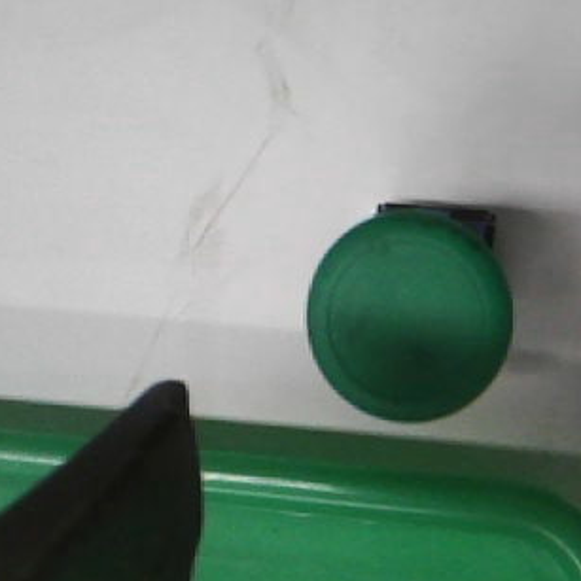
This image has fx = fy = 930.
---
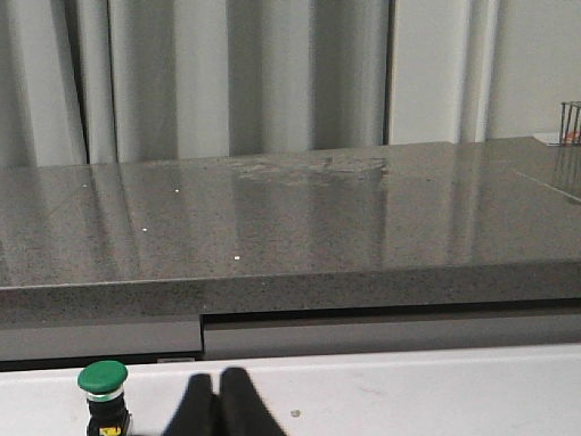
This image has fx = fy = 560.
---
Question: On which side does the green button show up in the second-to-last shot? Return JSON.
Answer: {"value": "right"}

